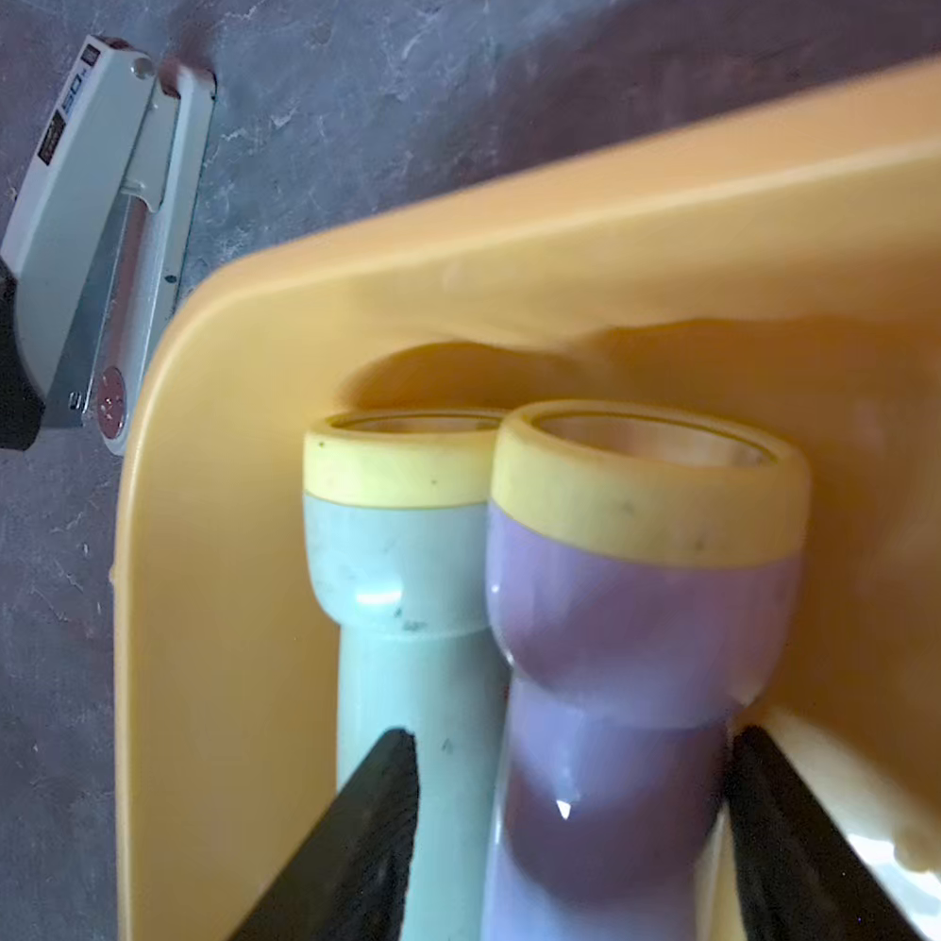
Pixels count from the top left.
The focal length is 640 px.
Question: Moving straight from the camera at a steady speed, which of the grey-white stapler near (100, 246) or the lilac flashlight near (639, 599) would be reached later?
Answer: The grey-white stapler

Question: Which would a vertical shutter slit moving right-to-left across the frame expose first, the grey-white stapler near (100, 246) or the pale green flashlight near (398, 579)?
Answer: The pale green flashlight

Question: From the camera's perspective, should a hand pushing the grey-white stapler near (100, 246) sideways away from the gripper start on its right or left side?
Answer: Right

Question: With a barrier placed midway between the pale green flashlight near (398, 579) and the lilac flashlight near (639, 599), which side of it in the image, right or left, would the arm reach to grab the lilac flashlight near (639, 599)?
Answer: Right

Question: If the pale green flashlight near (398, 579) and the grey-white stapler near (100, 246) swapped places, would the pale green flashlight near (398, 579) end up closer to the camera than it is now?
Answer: No

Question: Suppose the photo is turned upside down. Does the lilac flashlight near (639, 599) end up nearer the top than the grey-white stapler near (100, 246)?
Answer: Yes

